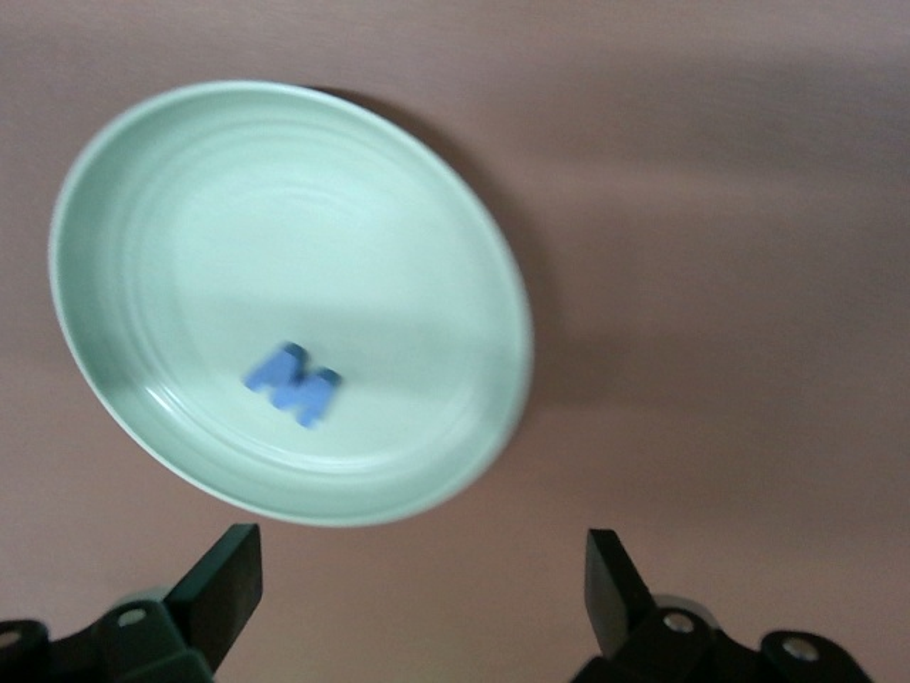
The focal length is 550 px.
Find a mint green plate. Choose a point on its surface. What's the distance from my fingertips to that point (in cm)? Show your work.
Where the fingertips would meet: pixel (424, 556), depth ≈ 16.4 cm
Mint green plate: pixel (285, 215), depth ≈ 22.7 cm
Ahead = object depth − fingertip depth = 22.7 − 16.4 = 6.3 cm
Right of the fingertips ≈ -6.2 cm
Down from the fingertips ≈ -11.7 cm
Total distance = √(ahead² + right² + down²) = √(6.3² + (-6.2)² + (-11.7)²) = 14.7 cm
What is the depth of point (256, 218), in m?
0.229
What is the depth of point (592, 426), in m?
0.261
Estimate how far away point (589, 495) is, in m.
0.281
